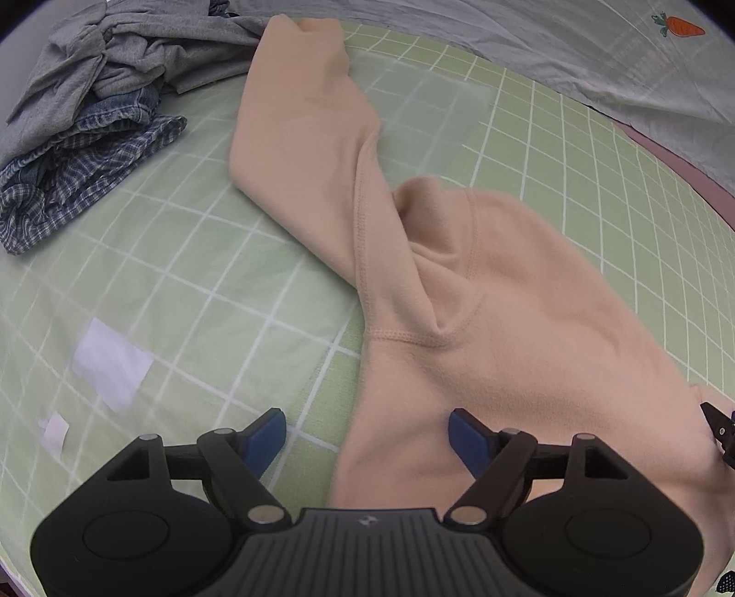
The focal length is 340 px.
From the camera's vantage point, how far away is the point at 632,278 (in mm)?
208

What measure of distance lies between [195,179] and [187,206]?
26 mm

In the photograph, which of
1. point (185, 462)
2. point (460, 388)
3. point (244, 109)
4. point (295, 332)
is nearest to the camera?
point (185, 462)

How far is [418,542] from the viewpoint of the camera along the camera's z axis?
53 mm

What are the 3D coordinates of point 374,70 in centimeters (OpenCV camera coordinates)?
(0.7, -26.5, 26.9)

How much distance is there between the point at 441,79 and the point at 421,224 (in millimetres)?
224

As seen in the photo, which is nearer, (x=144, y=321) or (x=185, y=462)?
(x=185, y=462)

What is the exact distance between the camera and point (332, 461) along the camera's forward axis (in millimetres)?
155

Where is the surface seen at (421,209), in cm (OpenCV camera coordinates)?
(3.0, -7.0, 18.1)

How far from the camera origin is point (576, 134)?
268 mm

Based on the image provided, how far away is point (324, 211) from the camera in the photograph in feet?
0.620

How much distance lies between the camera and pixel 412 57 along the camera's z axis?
28.8cm

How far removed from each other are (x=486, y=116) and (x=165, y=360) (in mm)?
320

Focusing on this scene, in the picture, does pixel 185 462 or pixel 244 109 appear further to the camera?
pixel 244 109

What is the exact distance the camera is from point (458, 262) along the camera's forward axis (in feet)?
0.574

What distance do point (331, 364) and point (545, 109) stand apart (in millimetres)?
352

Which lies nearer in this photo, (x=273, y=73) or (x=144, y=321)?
(x=144, y=321)

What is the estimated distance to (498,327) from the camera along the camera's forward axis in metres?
0.155

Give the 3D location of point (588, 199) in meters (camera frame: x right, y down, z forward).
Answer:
(0.190, -0.115, 0.232)

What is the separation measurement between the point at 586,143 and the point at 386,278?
30.4 centimetres

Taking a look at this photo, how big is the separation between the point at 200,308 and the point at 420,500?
152mm

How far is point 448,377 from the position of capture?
15.3 centimetres

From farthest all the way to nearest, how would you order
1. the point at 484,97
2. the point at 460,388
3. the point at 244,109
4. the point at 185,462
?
the point at 484,97, the point at 244,109, the point at 460,388, the point at 185,462
